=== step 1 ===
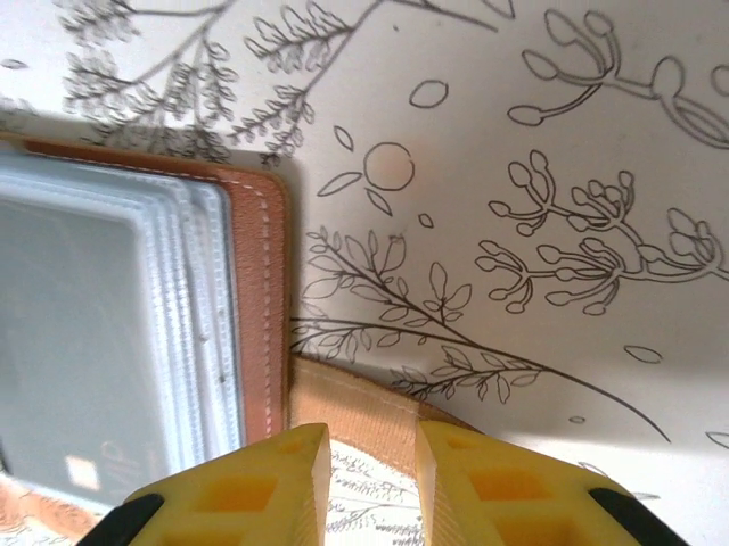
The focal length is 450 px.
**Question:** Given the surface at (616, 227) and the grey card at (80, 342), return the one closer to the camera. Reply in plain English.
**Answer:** The surface at (616, 227), by the look of it.

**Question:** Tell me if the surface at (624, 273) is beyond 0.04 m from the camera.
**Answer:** yes

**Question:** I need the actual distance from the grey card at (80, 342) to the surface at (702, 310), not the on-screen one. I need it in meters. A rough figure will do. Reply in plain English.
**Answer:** I get 0.13 m.

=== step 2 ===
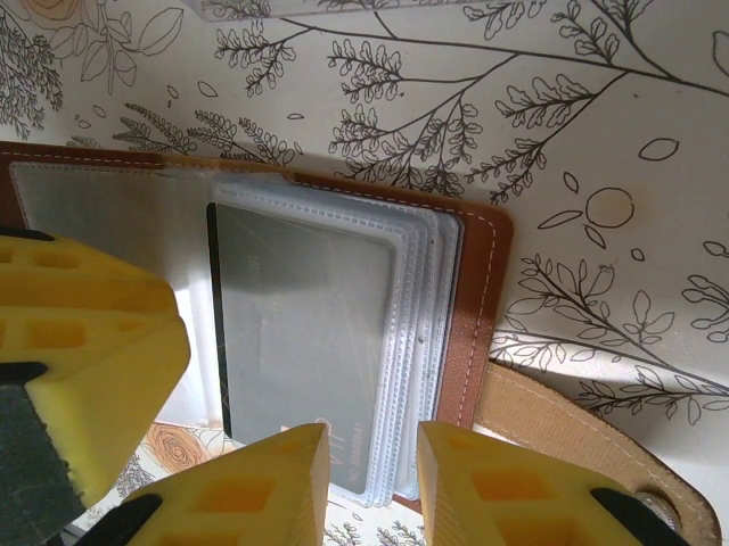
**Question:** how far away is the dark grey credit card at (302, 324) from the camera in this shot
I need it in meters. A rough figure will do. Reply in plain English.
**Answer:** Roughly 0.12 m from the viewpoint.

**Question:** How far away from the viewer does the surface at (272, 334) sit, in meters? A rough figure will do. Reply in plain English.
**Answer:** It's about 0.13 m away.

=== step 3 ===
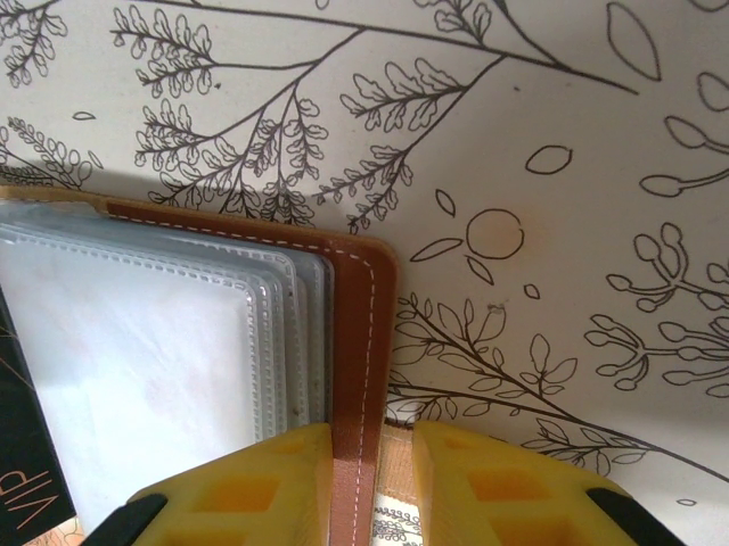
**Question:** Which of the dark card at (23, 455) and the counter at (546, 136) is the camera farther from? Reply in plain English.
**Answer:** Farther: the dark card

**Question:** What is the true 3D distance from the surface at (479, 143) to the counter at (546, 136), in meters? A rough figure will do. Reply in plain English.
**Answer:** Close to 0.01 m.

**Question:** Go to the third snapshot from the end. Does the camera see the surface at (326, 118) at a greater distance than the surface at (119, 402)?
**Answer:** no

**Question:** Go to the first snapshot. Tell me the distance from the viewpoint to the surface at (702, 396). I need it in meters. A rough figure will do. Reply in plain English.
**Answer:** I'd estimate 0.08 m.

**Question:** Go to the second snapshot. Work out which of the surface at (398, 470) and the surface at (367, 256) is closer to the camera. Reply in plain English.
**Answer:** Closer: the surface at (367, 256)

